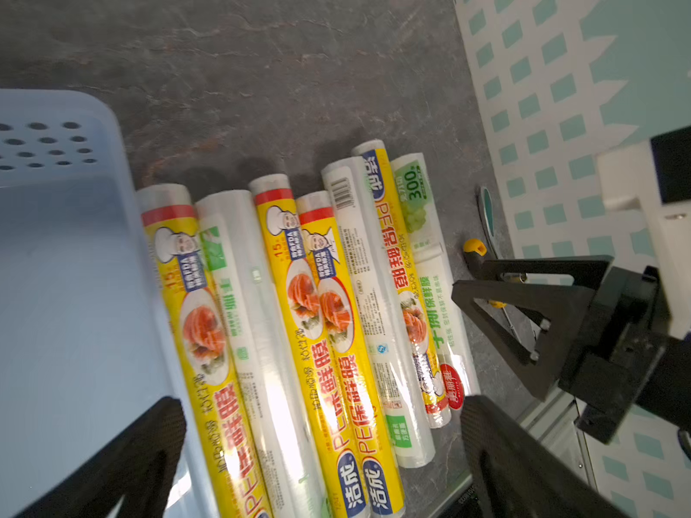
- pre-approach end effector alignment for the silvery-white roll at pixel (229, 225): left 6.9 cm, up 0.2 cm
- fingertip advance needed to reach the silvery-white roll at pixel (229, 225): 15.0 cm
